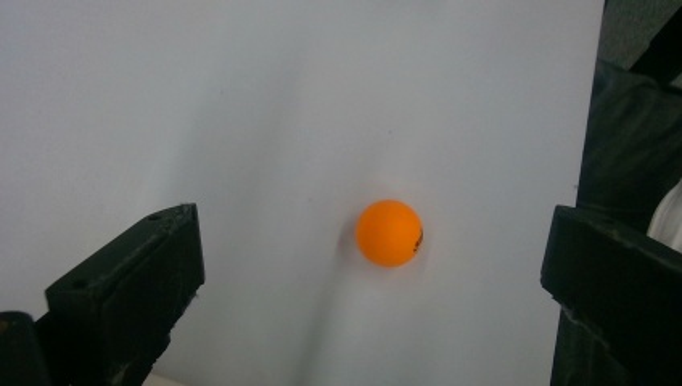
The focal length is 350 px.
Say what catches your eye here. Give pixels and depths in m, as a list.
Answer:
- ball (390, 234): 0.198 m

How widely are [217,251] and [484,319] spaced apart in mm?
181

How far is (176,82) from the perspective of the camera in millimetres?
264

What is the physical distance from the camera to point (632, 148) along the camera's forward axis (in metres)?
0.33

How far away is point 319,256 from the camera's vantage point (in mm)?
234

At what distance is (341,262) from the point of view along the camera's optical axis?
23.2cm

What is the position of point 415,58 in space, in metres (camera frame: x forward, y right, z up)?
(0.259, 0.055, 0.100)

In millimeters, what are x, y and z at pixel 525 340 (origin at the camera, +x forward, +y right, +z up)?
(216, 115, -92)

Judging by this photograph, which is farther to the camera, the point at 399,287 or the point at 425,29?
the point at 425,29

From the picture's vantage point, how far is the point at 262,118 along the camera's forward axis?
255 millimetres

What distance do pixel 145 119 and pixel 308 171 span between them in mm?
130

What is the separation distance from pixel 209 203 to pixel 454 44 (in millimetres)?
213

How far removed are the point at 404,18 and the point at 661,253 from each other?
250 millimetres

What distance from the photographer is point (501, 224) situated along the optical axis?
23.1cm

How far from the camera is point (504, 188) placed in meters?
0.23

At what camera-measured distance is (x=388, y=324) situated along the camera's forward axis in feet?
0.73

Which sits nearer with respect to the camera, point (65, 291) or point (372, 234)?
point (65, 291)

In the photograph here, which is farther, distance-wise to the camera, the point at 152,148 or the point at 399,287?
the point at 152,148
